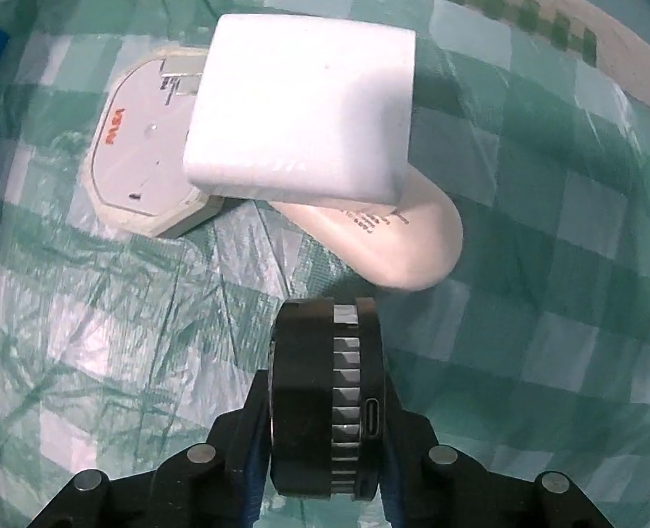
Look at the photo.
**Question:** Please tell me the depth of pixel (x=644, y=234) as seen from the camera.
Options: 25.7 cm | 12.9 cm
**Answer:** 12.9 cm

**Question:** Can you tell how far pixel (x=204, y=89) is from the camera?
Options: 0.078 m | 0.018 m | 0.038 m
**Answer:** 0.078 m

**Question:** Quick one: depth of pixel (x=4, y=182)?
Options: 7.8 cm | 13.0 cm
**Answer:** 13.0 cm

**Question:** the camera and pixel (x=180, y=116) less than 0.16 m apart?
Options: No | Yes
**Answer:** Yes

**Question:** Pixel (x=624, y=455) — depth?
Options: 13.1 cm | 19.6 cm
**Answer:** 13.1 cm

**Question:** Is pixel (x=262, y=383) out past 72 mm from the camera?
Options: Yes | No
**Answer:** Yes

